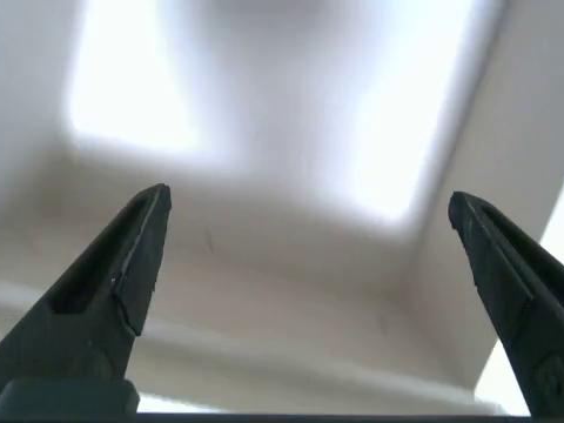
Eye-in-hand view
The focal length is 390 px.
Prompt: Compare the depth of the spot at pixel 378,214 and the spot at pixel 38,141; which is closer to the camera?
a. the spot at pixel 378,214
b. the spot at pixel 38,141
Response: b

Prompt: Compare the depth of the spot at pixel 221,84 and the spot at pixel 529,128; which is closer to the camera?
a. the spot at pixel 529,128
b. the spot at pixel 221,84
Response: a

Prompt: Compare the depth of the spot at pixel 308,178 and the spot at pixel 556,89; which is closer to the camera?
a. the spot at pixel 556,89
b. the spot at pixel 308,178
Response: a

Prompt: Where along the depth axis is the spot at pixel 98,42, counting from the camera?
a. 29.8 cm
b. 16.6 cm
c. 9.3 cm
d. 53.6 cm
Response: a

Prompt: Could you tell me how far apart the spot at pixel 378,214 and the spot at pixel 98,42 really are?
a. 54.7 cm
b. 27.2 cm
Response: b

